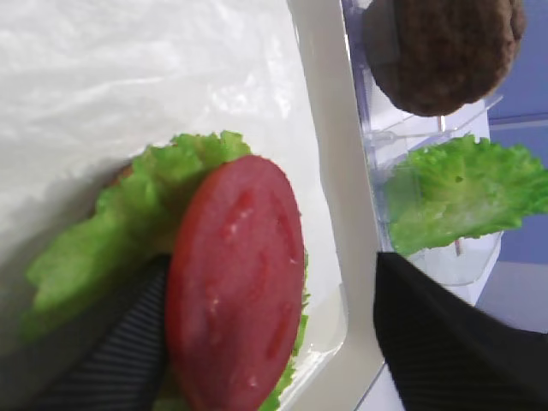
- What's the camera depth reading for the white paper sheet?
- 5.2 inches.
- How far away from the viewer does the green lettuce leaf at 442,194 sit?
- 11.3 inches.
